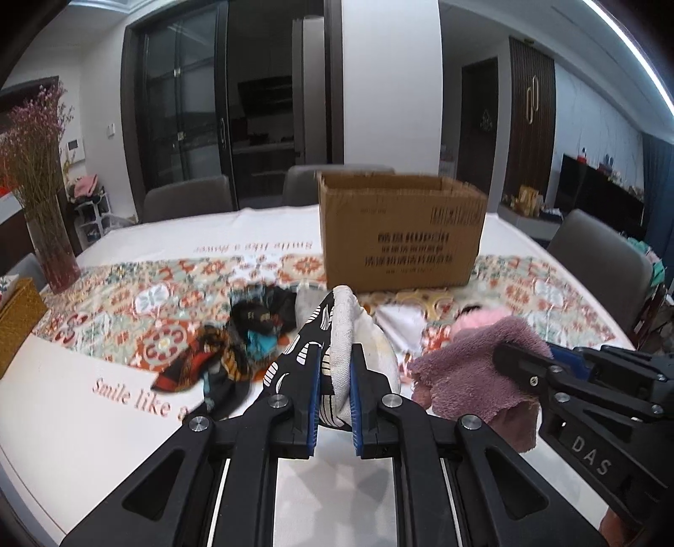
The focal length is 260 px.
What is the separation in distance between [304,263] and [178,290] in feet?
0.768

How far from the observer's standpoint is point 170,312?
0.346 m

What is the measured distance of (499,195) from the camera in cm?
222.9

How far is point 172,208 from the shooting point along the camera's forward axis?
75.1 centimetres

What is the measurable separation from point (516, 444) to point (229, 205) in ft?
2.867

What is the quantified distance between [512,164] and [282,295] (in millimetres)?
2780

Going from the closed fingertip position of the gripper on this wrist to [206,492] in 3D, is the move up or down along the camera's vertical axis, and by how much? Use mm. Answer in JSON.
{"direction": "down", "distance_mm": 19}

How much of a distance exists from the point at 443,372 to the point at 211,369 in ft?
0.731

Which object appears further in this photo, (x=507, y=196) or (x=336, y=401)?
(x=507, y=196)

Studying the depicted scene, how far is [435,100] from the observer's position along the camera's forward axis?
114.9cm

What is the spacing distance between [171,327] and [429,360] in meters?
0.337

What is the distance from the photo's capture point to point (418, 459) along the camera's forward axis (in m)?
0.051

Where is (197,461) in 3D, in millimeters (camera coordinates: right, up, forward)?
(-34, -44, 47)

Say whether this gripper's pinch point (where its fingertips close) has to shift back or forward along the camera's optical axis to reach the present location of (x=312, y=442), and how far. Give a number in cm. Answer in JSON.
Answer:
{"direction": "back", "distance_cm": 6.7}

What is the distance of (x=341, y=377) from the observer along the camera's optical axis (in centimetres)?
10.4

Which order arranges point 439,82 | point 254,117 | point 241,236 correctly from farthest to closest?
point 254,117
point 439,82
point 241,236

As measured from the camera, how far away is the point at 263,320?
0.275 m

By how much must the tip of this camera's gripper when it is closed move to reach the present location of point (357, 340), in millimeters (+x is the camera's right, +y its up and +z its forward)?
(12, 8, -6)

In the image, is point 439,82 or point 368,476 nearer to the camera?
point 368,476

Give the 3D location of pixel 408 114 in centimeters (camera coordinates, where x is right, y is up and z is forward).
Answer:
(43.4, 99.9, 121.6)

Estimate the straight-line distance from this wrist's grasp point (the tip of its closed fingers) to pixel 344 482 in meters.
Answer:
0.131

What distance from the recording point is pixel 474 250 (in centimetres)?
34.6

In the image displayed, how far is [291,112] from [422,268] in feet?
11.776

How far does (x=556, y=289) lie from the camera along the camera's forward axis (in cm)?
37.7

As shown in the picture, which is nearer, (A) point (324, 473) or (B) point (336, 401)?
(B) point (336, 401)

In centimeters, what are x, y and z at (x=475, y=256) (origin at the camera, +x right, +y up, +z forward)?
(21.6, 4.5, 35.2)

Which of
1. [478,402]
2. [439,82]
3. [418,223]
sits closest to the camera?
[478,402]
